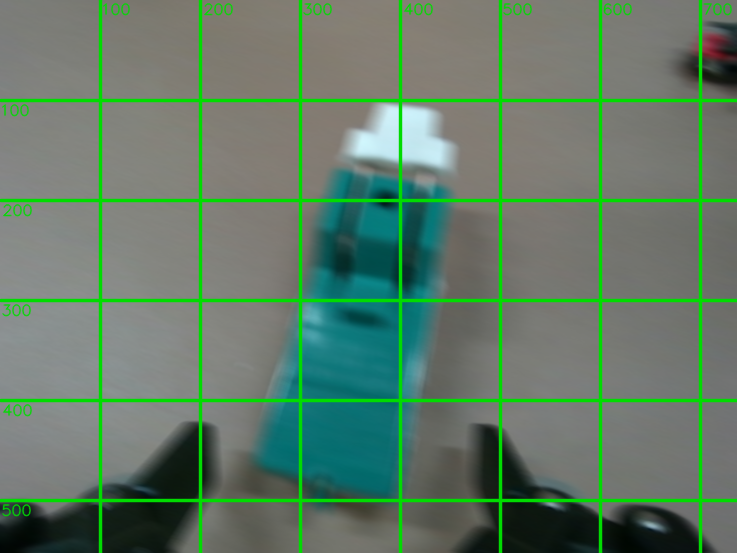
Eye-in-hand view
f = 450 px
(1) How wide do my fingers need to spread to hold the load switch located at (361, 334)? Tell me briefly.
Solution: The breadth of the load switch located at (361, 334) is about 4.4 cm.
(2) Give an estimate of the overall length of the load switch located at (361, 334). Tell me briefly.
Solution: End to end, the load switch located at (361, 334) spans about 14.2 cm.
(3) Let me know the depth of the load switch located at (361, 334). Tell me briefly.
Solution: The distance from the camera to the load switch located at (361, 334) is 14.7 cm.
